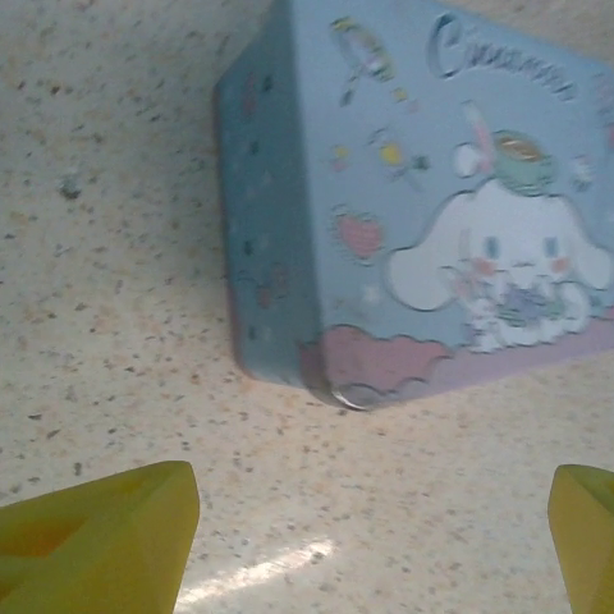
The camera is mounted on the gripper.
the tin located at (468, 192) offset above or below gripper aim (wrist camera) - Up by 3.1cm.
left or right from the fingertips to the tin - Right.
